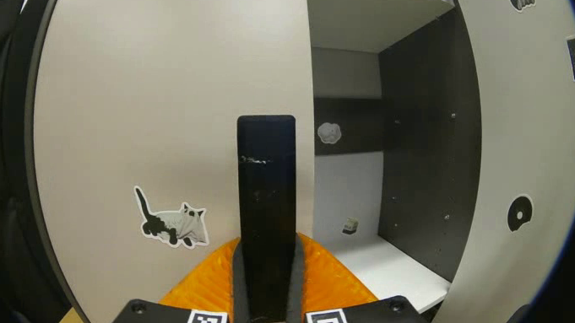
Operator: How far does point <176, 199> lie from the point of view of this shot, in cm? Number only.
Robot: 16.7
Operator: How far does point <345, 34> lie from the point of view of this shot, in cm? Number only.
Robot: 38.6
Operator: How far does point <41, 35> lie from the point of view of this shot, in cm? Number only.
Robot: 13.2
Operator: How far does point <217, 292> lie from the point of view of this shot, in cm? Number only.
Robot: 9.8
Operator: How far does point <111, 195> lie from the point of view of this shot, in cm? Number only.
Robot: 16.0
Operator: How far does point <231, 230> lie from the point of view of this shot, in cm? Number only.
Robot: 17.3
